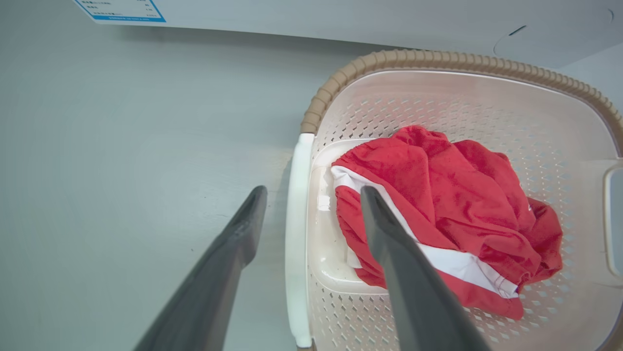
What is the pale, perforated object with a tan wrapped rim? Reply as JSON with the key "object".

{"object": "basket"}

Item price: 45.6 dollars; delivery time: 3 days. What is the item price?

The item price is 45.6 dollars.

Depth reading at the surface at [516, 181] (m)?

The depth is 0.20 meters.

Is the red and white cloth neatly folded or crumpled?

The red and white cloth is crumpled.

Please report the distance between the lens and the surface at [372, 89]. Report lengths in m.

It's 0.18 meters away.

Which has the larger distance to the camera, the garment seen at [438, 194] or the surface at [240, 110]?

The more distant is the surface at [240, 110].

The surface at [320, 166] or the surface at [269, 46], which one's closer?

I'd say the surface at [320, 166].

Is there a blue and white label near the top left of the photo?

Yes, there is a blue and white label near the top left.

